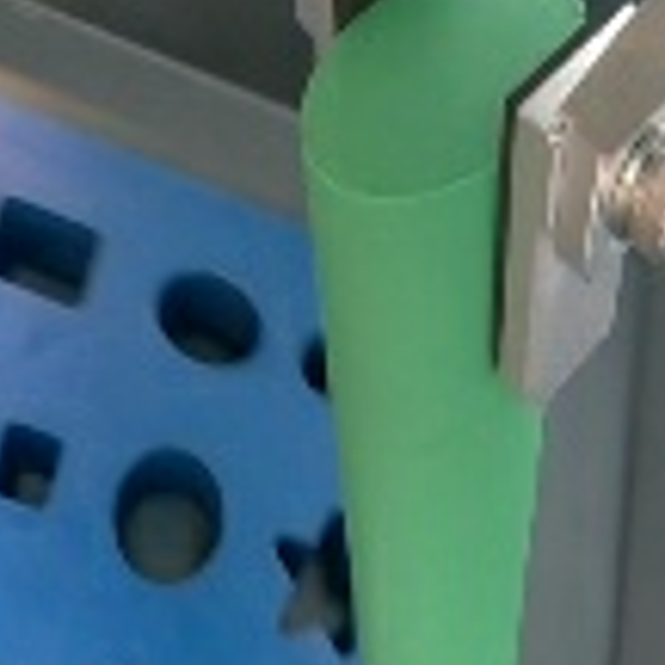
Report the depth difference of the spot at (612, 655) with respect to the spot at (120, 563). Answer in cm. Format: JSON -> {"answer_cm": 7.6}
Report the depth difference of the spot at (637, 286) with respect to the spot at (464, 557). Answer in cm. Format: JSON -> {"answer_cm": 35.1}
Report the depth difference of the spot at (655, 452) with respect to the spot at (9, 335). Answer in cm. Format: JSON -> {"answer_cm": 8.1}
